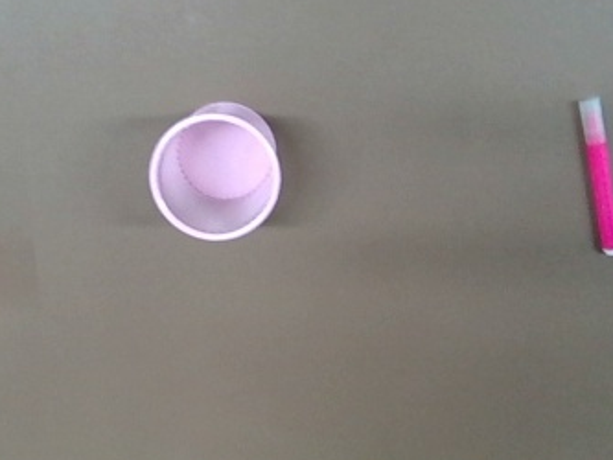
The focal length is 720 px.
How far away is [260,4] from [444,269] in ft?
0.871

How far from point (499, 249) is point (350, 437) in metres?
0.219

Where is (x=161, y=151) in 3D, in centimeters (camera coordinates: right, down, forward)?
(-10.0, -5.3, 48.4)

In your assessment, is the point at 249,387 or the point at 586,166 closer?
the point at 586,166

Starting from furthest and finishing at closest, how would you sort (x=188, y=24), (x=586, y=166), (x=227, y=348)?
(x=227, y=348) > (x=586, y=166) > (x=188, y=24)

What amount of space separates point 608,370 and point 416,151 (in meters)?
0.267

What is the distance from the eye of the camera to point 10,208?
59.3 centimetres

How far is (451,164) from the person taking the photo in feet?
1.946

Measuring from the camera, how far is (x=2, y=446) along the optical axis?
0.658m

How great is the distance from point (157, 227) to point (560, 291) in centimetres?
34.9

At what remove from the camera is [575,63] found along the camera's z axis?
573 mm

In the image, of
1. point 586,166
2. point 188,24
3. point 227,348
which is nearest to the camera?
point 188,24

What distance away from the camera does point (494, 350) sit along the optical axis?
25.23 inches

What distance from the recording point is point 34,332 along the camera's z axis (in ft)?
2.052

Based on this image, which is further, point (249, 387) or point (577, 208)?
point (249, 387)

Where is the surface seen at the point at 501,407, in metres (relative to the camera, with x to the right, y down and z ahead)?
(0.176, 0.162, 0.657)

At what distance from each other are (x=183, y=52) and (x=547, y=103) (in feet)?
0.953

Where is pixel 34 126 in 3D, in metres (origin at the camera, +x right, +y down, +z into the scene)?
(-0.224, -0.086, 0.575)

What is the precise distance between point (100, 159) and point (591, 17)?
0.401 meters

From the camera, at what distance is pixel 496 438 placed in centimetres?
66.6

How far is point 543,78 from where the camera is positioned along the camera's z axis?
576 mm

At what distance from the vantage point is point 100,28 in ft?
1.821

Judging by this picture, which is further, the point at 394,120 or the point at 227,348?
the point at 227,348
